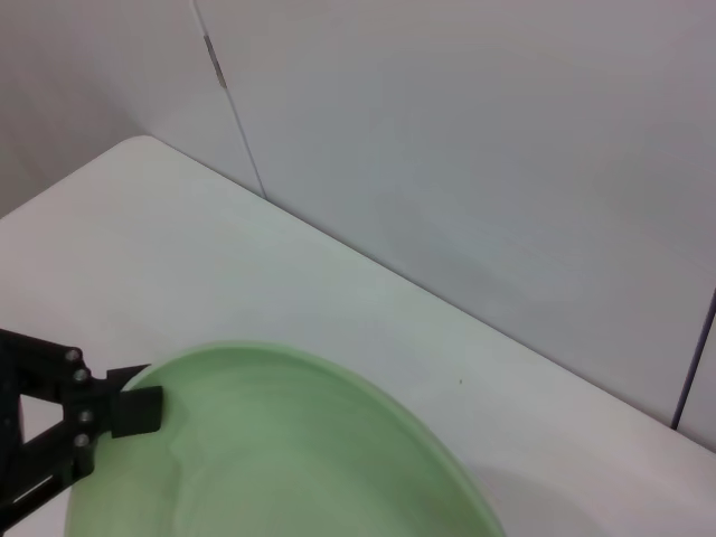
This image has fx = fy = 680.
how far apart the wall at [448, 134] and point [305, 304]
209 millimetres

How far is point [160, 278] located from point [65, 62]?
352 millimetres

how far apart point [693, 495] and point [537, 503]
89 millimetres

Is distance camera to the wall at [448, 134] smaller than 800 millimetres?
yep

